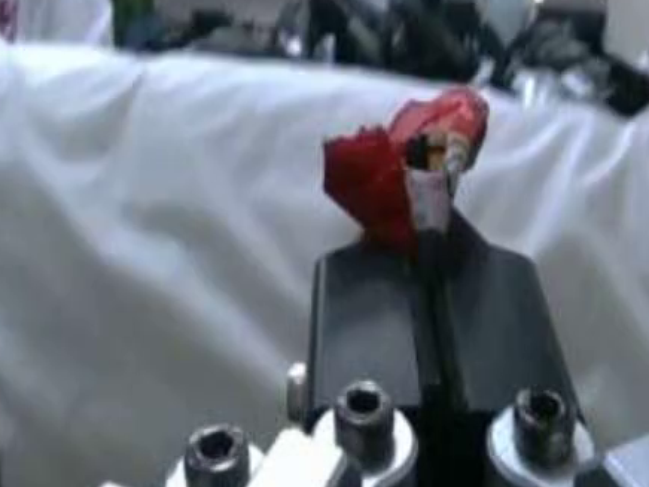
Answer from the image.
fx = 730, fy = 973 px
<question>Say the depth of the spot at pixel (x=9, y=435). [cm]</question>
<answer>around 35.0 centimeters</answer>
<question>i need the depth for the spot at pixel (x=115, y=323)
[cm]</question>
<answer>around 33.1 centimeters</answer>
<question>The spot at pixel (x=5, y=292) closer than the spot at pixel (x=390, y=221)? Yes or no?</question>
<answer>no</answer>
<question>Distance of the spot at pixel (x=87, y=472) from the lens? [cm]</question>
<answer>around 34.1 centimeters</answer>
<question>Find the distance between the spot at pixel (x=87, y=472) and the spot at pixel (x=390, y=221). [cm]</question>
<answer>around 25.7 centimeters</answer>
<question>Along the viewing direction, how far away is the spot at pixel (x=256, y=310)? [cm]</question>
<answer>around 32.7 centimeters</answer>
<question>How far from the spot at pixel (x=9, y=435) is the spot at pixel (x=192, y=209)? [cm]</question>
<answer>around 12.1 centimeters</answer>
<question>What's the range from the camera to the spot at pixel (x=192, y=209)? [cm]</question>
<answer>around 33.4 centimeters</answer>
